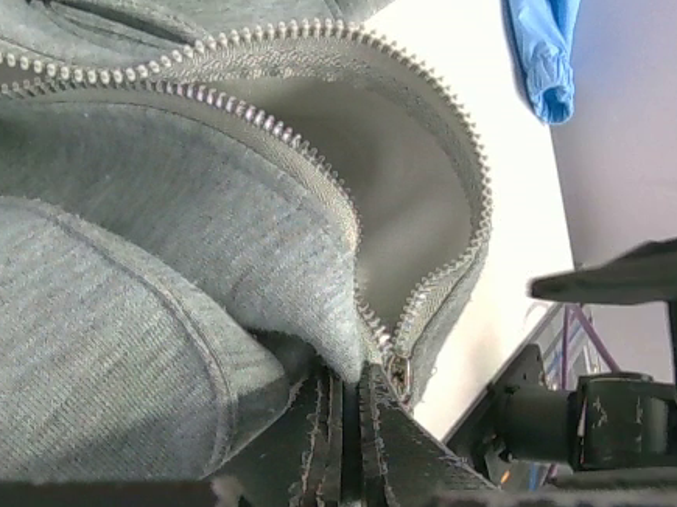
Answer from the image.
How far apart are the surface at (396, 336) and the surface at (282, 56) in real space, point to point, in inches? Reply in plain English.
The distance separating the surface at (396, 336) and the surface at (282, 56) is roughly 2.7in.
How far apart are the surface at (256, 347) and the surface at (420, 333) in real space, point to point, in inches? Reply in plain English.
The distance separating the surface at (256, 347) and the surface at (420, 333) is roughly 1.7in.
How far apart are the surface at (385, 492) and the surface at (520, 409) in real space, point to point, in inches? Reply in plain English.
The distance separating the surface at (385, 492) and the surface at (520, 409) is roughly 18.1in.
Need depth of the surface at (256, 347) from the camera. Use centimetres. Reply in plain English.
From the viewpoint of this photo, the surface at (256, 347) is 12.4cm away.
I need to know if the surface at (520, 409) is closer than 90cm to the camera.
yep
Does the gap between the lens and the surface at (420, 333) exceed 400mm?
nope
